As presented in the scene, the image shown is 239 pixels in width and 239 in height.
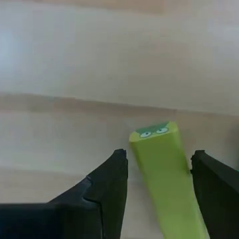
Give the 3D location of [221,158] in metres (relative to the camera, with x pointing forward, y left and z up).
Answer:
(0.115, -0.057, -0.022)

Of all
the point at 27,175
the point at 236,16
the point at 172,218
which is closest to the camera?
the point at 236,16

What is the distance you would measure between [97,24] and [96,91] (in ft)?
0.105

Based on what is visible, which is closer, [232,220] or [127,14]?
[232,220]

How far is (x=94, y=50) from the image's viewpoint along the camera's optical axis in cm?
10.6

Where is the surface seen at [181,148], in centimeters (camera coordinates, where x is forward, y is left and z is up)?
(10.1, -3.0, -1.4)

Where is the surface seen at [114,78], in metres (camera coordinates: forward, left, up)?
(0.109, 0.002, 0.020)

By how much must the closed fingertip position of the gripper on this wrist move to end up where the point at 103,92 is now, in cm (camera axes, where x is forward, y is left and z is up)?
(0.5, 2.9, 3.4)

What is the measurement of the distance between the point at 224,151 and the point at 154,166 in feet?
0.139

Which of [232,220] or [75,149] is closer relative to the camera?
[232,220]

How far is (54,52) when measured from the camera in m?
0.109

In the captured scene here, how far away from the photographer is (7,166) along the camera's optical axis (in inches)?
5.39

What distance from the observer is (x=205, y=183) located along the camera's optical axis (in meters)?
0.082

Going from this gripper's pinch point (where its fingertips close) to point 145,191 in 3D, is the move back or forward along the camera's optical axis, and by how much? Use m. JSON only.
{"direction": "forward", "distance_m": 0.022}

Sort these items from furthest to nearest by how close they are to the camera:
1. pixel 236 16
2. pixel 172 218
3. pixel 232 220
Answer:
1. pixel 172 218
2. pixel 236 16
3. pixel 232 220

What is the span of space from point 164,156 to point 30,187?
0.090 meters

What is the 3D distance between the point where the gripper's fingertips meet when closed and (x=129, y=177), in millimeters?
29

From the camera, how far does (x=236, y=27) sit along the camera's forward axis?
0.306 feet

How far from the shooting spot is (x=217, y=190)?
73 mm

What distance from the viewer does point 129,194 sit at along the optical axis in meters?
0.132

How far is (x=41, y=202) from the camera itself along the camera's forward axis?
143 millimetres

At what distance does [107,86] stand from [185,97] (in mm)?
40

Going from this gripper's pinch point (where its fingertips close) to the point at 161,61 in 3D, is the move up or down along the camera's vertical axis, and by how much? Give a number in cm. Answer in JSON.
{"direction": "up", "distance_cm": 4.8}

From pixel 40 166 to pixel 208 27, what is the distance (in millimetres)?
119

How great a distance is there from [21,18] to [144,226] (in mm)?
137

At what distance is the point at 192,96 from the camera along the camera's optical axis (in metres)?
0.106

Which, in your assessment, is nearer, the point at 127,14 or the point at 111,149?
the point at 127,14
